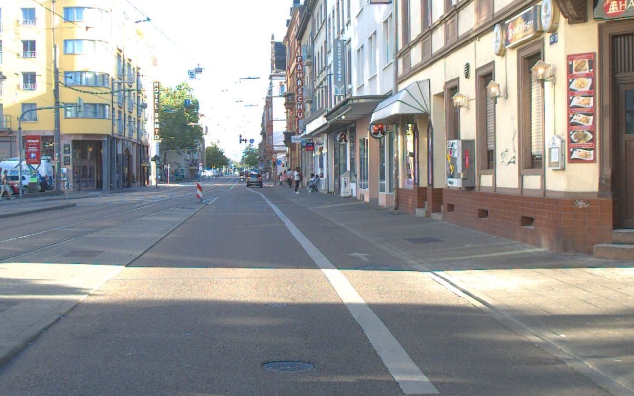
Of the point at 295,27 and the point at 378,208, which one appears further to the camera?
the point at 295,27

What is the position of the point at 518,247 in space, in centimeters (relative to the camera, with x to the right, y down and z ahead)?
(358, 83, 1430)

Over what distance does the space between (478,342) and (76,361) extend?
350cm

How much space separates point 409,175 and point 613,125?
14.2 meters

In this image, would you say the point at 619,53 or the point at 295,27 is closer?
the point at 619,53

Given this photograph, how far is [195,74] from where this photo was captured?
33684 mm

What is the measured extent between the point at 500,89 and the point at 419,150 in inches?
320

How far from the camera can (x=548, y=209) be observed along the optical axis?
44.4 ft

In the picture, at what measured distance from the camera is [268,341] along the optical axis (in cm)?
711

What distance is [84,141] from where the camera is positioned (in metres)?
70.1

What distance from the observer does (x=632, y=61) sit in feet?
40.5

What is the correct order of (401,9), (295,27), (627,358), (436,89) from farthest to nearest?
(295,27), (401,9), (436,89), (627,358)

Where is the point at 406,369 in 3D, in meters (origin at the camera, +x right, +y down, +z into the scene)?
(0.70, 1.28, 6.24)

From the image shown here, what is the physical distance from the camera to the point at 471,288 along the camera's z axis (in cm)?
1024

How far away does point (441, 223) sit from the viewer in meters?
20.2

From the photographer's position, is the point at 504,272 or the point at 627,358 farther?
the point at 504,272

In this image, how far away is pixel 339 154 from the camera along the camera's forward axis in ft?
146

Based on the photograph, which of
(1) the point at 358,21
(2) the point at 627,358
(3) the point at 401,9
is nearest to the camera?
(2) the point at 627,358

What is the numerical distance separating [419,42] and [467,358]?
17.7m

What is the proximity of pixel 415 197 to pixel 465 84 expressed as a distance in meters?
6.26

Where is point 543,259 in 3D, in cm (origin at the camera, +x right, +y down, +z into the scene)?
(357, 91, 1263)

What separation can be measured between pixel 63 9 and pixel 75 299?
65561 mm

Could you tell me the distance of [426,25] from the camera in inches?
901
